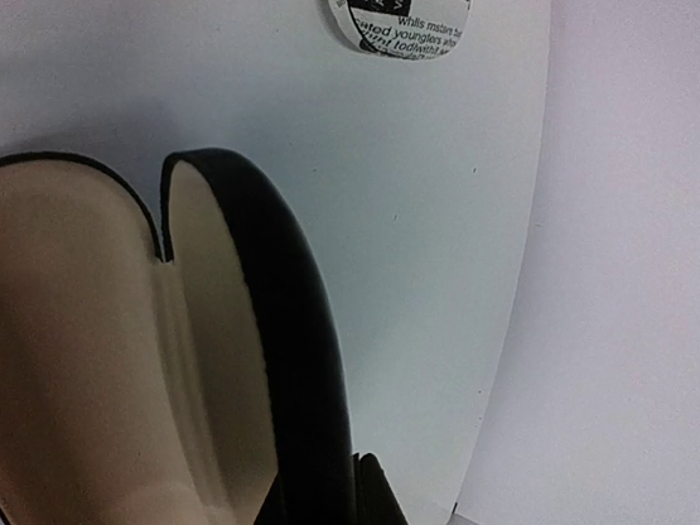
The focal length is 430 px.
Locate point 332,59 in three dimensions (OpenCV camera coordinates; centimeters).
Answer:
(-0.6, -7.2, 14.2)

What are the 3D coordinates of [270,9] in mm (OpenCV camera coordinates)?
(-24, -76, 114)

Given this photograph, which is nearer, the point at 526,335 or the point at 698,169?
the point at 698,169

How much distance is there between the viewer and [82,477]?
0.318 ft

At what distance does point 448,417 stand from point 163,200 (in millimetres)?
363

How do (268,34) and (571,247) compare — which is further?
(571,247)

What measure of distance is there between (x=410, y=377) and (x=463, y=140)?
15.6 cm

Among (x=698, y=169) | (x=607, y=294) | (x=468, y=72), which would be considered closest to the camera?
(x=468, y=72)

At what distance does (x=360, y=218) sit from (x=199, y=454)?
0.367ft

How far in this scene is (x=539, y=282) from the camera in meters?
0.49

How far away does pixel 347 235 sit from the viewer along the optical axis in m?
0.18

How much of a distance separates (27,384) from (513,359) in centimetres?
54.9

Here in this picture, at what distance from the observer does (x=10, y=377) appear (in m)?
0.08

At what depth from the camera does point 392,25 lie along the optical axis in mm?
120

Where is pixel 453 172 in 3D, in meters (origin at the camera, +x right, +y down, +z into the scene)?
(0.062, -0.053, 0.249)

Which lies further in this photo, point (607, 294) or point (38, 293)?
point (607, 294)

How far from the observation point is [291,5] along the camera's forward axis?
0.394 ft

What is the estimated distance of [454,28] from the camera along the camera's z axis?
0.450ft

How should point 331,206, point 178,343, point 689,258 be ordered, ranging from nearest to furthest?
point 178,343, point 331,206, point 689,258

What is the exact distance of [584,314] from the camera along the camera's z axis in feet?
1.51

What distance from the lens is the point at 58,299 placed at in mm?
85

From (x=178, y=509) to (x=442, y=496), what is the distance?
1.621ft

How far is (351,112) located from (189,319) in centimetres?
9.8
